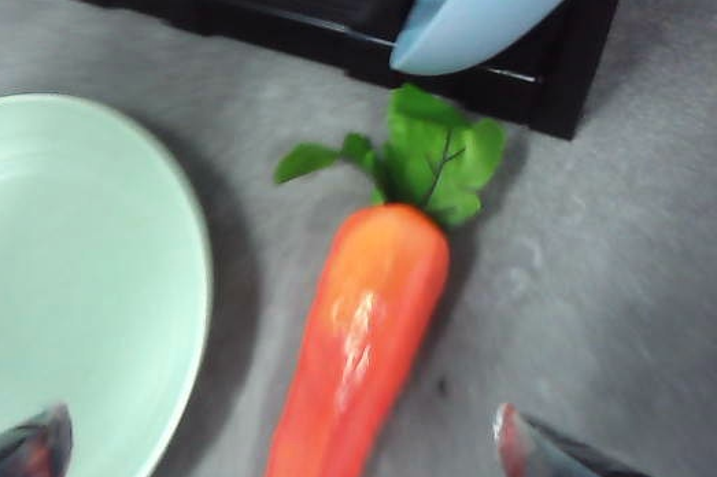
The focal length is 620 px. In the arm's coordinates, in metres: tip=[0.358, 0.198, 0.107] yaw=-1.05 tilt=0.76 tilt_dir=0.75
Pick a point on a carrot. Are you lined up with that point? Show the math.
Carrot: pixel (354, 387)
Going straight down, the gripper lands at: (332, 459)
Gap right in the picture ≈ 0.008 m
Gap up in the picture ≈ 0.022 m
Picture right, in the arm's axes = (cos(yaw), sin(yaw)) = (cos(-1.05), sin(-1.05)) = (0.498, -0.867)
Picture up, in the arm's axes = (-sin(yaw), cos(yaw)) = (0.867, 0.498)
Move = gap right · picture right + gap up · picture up = 0.008 · (0.498, -0.867) + 0.022 · (0.867, 0.498) = (0.023, 0.004) m
Goal = tip + move = (0.358, 0.198) + (0.023, 0.004) = (0.381, 0.202) m
Distance to move = √(0.023² + 0.004²) = 0.023 m
Lined up (within 0.02 m)? 0.023 ≥ 0.02, so no
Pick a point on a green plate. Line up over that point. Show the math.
Green plate: pixel (4, 318)
Going straight down, the gripper lands at: (332, 459)
Gap right in the picture ≈ -0.143 m
Gap up in the picture ≈ 0.064 m
Picture right, in the arm's axes = (cos(yaw), sin(yaw)) = (cos(-1.05), sin(-1.05)) = (0.498, -0.867)
Picture up, in the arm's axes = (-sin(yaw), cos(yaw)) = (0.867, 0.498)
Move = gap right · picture right + gap up · picture up = -0.143 · (0.498, -0.867) + 0.064 · (0.867, 0.498) = (-0.016, 0.156) m
Goal = tip + move = (0.358, 0.198) + (-0.016, 0.156) = (0.342, 0.354) m
Distance to move = √((-0.016)² + 0.156²) = 0.157 m
Lined up before moving (within 0.02 m)? 0.157 ≥ 0.02, so no
